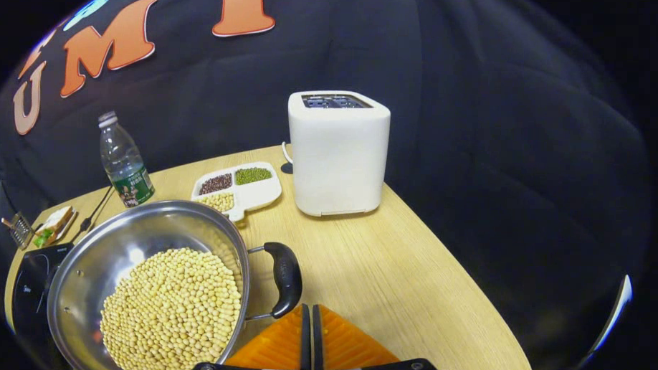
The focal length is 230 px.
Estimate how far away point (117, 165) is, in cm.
23.0
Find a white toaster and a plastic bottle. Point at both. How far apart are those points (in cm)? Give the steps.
White toaster: at (337, 153), depth ≈ 24.4 cm
Plastic bottle: at (124, 159), depth ≈ 23.4 cm
Gap in the image plane ≈ 28.5 cm
Depth gap = 24.4 - 23.4 = 1.0 cm
Straight-line distance = sqrt(gap in the image plane^2 + depth gap^2) = sqrt(28.5^2 + 1.0^2) = 28.5 cm
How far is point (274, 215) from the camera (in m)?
0.32
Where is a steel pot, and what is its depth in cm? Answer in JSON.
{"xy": [135, 231], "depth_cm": 23.6}
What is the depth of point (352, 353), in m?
0.08
